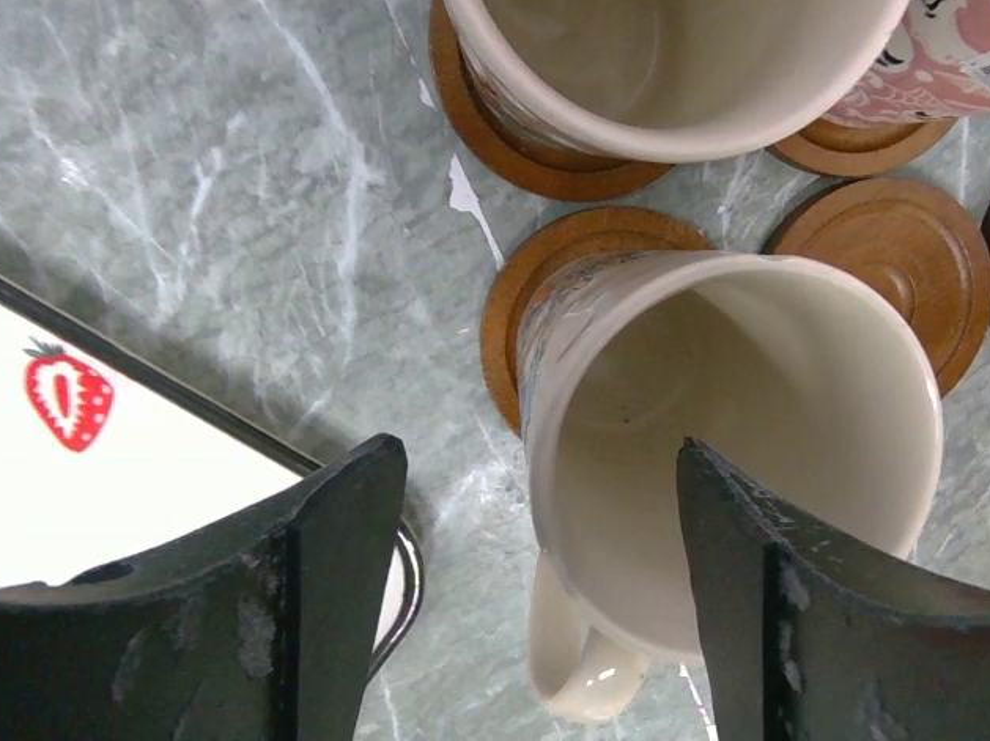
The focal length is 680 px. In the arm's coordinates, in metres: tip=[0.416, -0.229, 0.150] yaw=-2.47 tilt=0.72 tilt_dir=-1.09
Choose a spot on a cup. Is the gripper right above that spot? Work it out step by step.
Cup: pixel (742, 351)
Where the gripper would land: (538, 447)
Error right in the image ≈ 0.074 m
Error up in the image ≈ 0.010 m
Image right, in the arm's axes = (cos(yaw), sin(yaw)) = (cos(-2.47), sin(-2.47)) = (-0.783, -0.622)
Image up, in the arm's axes = (-sin(yaw), cos(yaw)) = (0.622, -0.783)
Move = error right × image right + error up × image up = 0.074 × (-0.783, -0.622) + 0.010 × (0.622, -0.783) = (-0.052, -0.054) m
Goal = tip + move = (0.416, -0.229) + (-0.052, -0.054) = (0.364, -0.283) m
Distance to move = √((-0.052)² + (-0.054)²) = 0.075 m
Lined up (within 0.02 m)? 0.075 ≥ 0.02, so no
